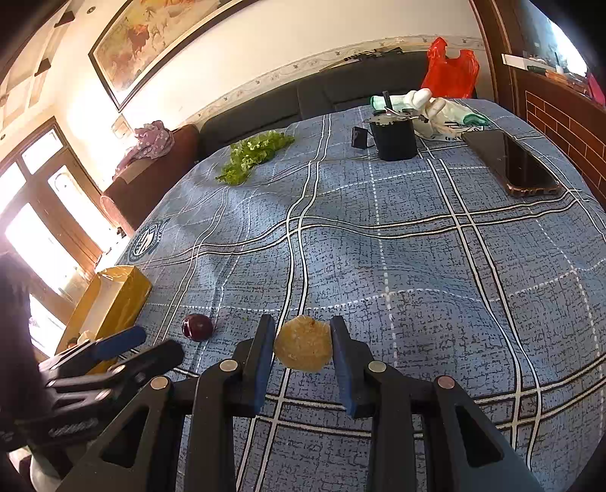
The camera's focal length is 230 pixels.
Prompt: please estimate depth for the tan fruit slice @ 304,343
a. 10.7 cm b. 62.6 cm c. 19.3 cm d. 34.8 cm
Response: a

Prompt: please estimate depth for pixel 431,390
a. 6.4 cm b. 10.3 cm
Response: a

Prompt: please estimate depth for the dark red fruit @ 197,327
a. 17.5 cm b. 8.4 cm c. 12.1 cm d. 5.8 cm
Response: a

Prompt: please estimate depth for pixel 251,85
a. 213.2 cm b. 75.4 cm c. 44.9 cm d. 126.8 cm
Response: d

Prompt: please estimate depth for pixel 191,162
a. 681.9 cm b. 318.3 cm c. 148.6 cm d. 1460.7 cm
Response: c

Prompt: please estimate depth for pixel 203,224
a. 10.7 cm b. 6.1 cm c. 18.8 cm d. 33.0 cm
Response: d

